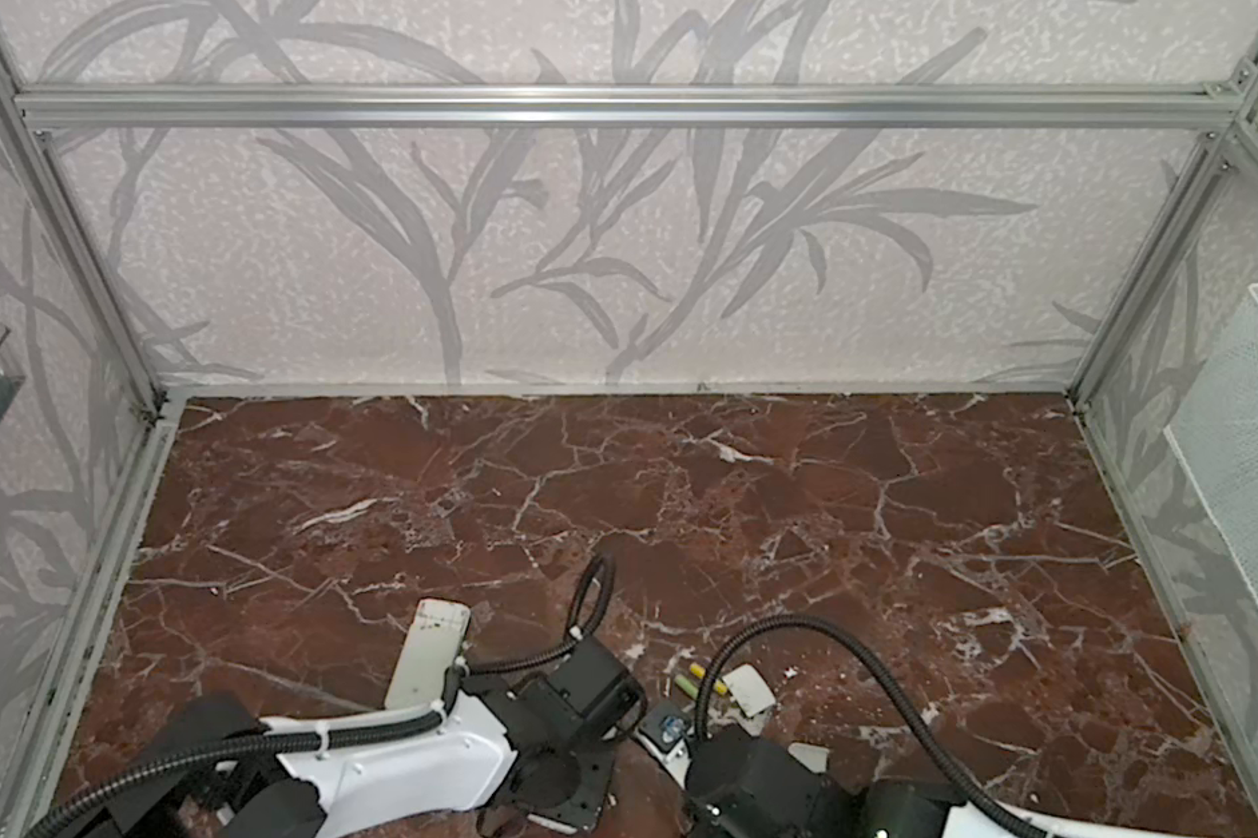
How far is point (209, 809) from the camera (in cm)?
51.4
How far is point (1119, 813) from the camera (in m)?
0.906
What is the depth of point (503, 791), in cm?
65.3
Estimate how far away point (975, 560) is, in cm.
109.0
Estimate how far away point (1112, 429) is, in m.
1.251
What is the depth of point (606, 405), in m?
1.242
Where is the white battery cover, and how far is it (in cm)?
(746, 686), 98.5 cm
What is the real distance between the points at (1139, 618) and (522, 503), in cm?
68.0
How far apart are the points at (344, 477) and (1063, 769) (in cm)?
82.1
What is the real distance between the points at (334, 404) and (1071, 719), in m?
0.902
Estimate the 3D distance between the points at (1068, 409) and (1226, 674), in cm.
36.9
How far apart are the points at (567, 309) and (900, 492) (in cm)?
45.3
